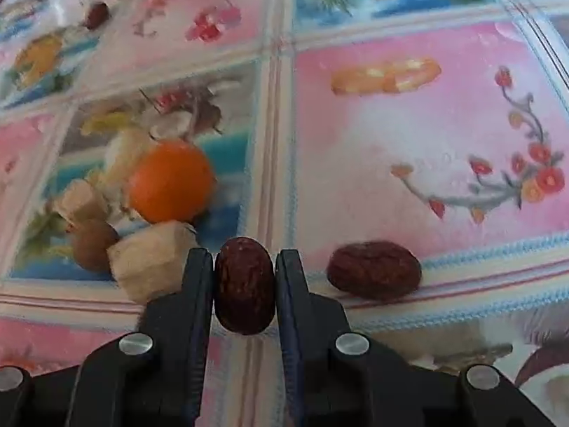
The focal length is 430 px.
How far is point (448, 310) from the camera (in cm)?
11.8
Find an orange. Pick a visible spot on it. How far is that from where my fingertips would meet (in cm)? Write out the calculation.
Where the fingertips would meet: at (246, 268), depth ≈ 12.9 cm
Orange: at (173, 182), depth ≈ 15.9 cm
Forward = object depth − fingertip depth = 15.9 − 12.9 = 3.0 cm
Right of the fingertips ≈ -2.7 cm
Down from the fingertips ≈ -2.4 cm
Distance = √(forward² + right² + down²) = √(3.0² + (-2.7)² + (-2.4)²) = 4.7 cm
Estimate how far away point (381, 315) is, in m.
0.125
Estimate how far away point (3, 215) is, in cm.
22.5
